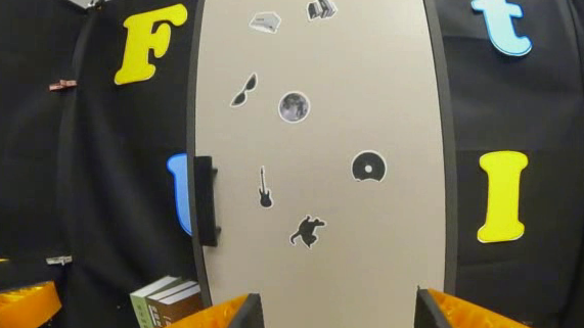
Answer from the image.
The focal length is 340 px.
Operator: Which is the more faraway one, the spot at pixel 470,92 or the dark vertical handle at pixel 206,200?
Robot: the spot at pixel 470,92
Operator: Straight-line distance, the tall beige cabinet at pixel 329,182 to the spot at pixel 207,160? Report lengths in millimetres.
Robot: 187 mm
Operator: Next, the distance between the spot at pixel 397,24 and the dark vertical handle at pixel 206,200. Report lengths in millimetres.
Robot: 404 mm
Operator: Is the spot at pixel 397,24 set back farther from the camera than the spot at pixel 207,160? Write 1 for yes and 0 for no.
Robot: 0
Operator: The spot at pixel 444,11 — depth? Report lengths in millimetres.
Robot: 918 mm
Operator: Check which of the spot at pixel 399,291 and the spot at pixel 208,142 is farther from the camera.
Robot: the spot at pixel 208,142
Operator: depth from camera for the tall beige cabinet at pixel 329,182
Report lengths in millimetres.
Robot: 433 mm
